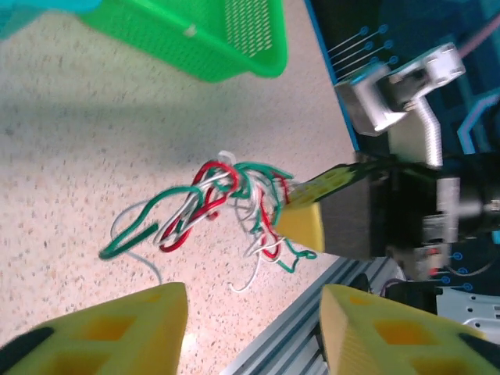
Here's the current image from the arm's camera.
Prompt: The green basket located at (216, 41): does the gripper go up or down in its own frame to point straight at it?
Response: up

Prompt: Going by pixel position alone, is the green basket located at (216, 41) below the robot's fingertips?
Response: no

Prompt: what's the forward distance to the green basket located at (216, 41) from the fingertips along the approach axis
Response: 25.2 centimetres

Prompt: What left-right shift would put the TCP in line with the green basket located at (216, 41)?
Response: left: 3.8 centimetres

